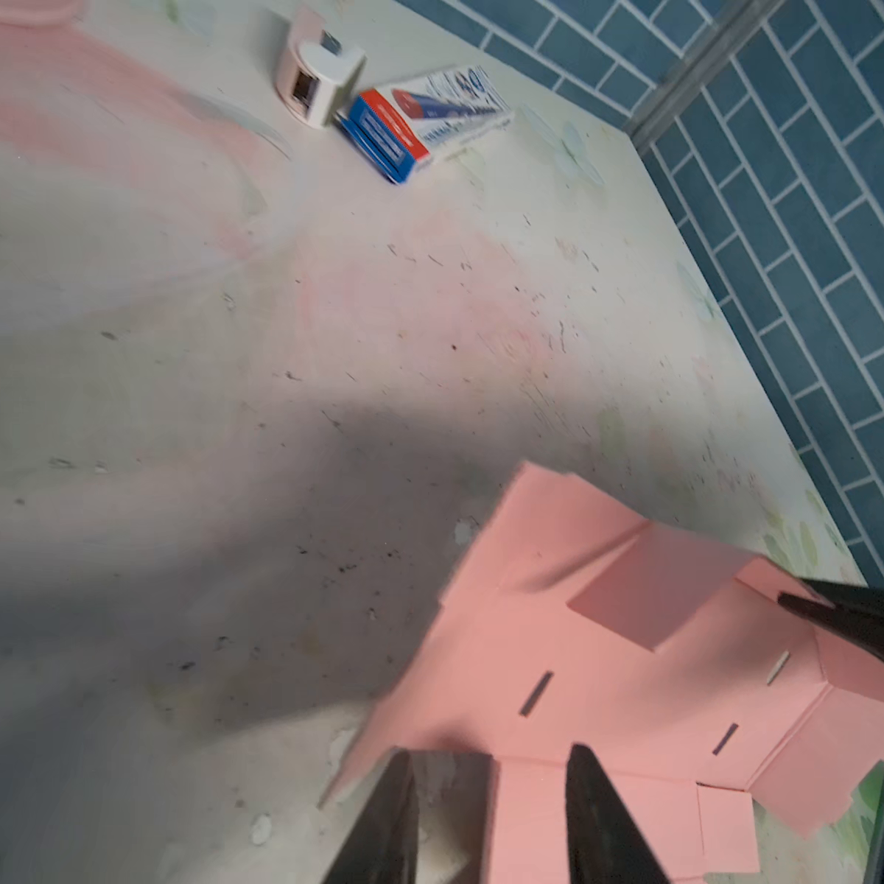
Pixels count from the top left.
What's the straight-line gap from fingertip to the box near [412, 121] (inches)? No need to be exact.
14
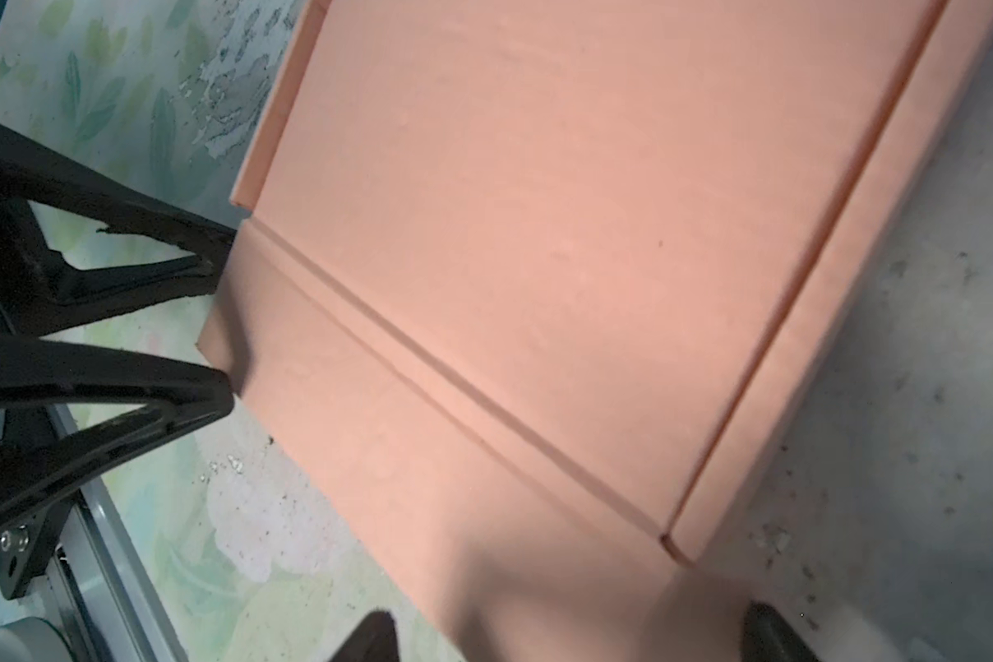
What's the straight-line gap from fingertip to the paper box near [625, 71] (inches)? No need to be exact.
4
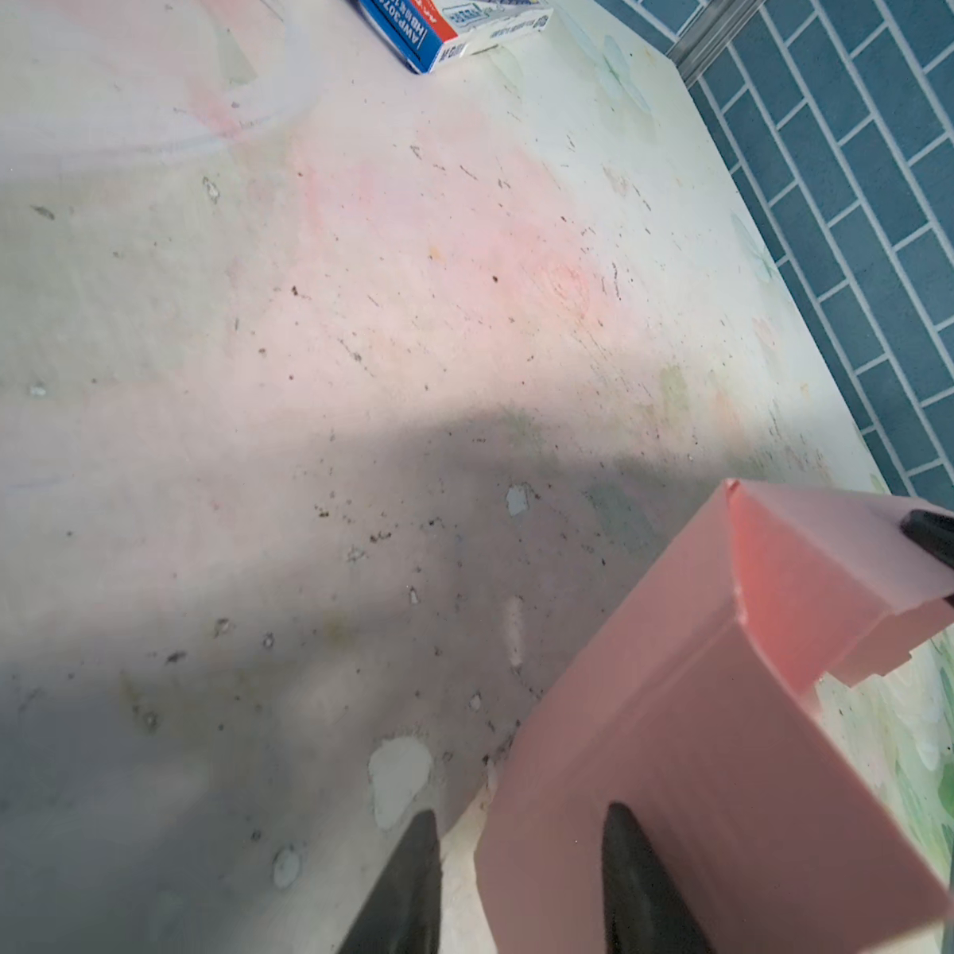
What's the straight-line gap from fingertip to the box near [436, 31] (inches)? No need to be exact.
13
